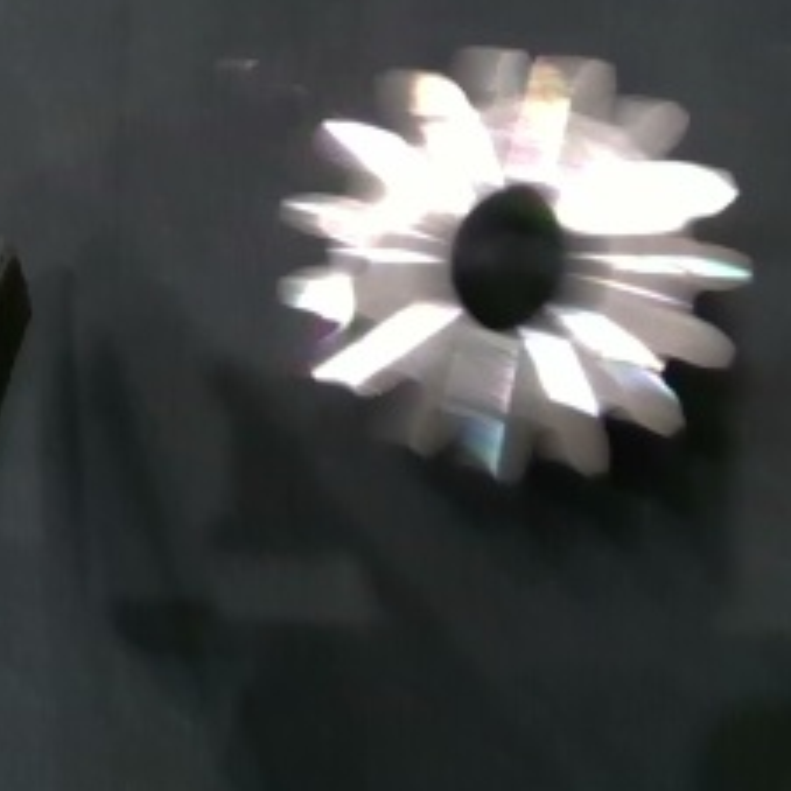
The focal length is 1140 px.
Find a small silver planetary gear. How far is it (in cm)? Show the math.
Location: (516, 278)
Edge pixels: (507, 478), (525, 58)
Span in pixels = sqrt((525 - 507)**2 + (478 - 58)**2) = 420 px
True span ~ 4.1 cm
Depth = focal length * true span / span in pixels = 1140 * 4.1 / 420 = 11.1 cm
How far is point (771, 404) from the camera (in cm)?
13.2
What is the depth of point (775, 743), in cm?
13.1
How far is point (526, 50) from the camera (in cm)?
13.5
